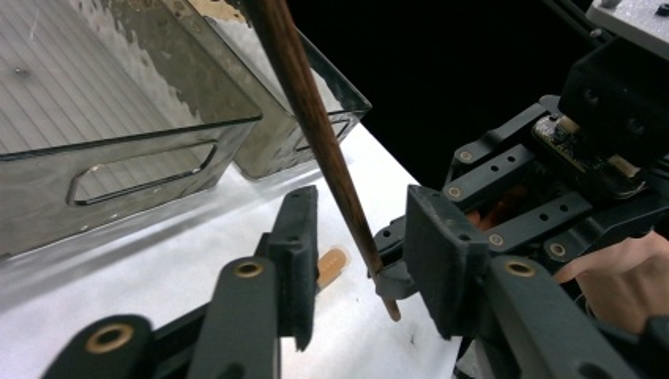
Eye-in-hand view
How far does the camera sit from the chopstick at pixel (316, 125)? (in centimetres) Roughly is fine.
6

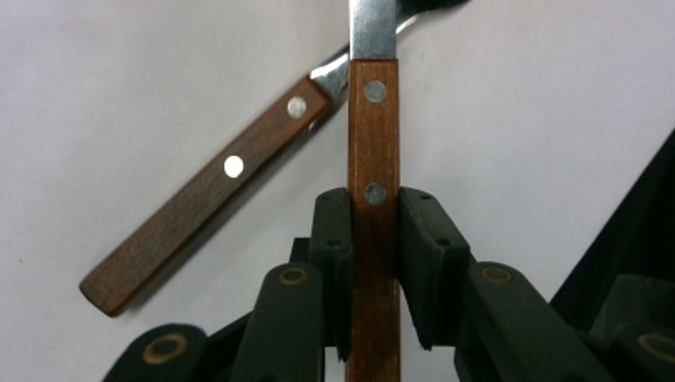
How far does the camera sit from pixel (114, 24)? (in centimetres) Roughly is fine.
12

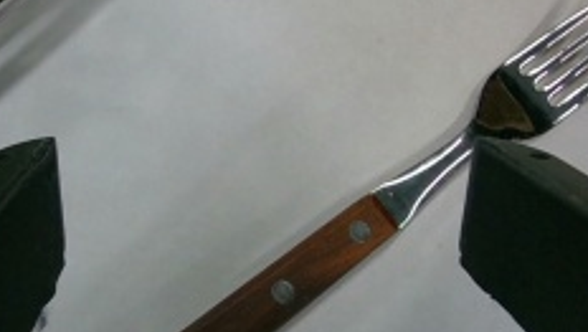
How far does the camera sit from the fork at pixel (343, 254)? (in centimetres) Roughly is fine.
16

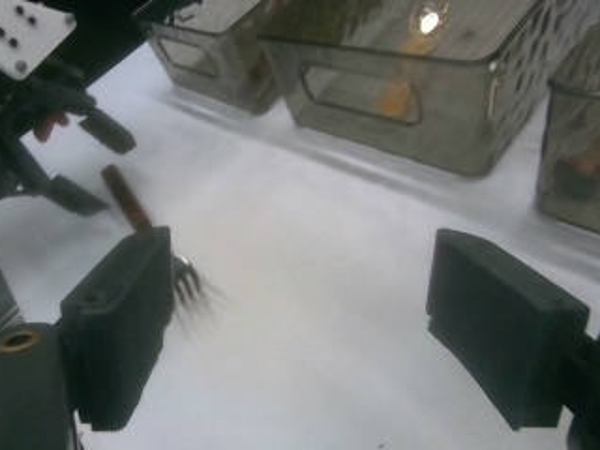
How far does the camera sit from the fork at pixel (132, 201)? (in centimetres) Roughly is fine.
32

